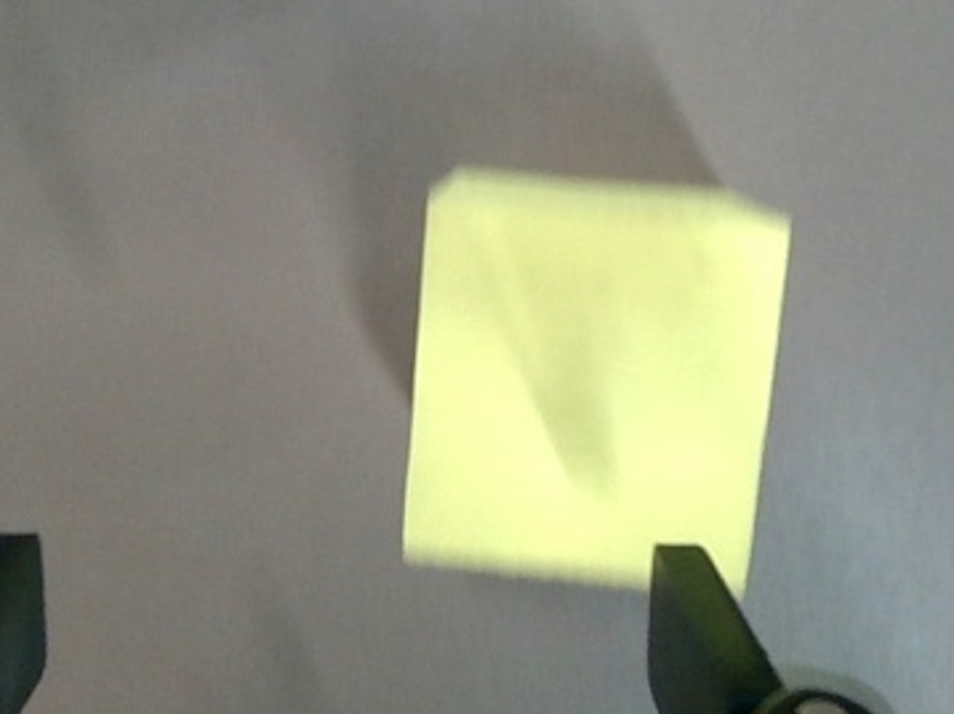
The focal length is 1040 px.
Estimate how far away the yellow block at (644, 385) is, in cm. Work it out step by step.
True span ≈ 5.9 cm
Edges: (417, 366), (768, 396)
Span in the image = sqrt((768 - 417)^2 + (396 - 366)^2) = 352 px
Depth = focal length * true span / span in the image = 1040 * 5.9 / 352 = 17.4 cm
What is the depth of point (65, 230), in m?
0.247
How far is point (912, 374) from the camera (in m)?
0.227
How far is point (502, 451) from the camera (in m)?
0.178
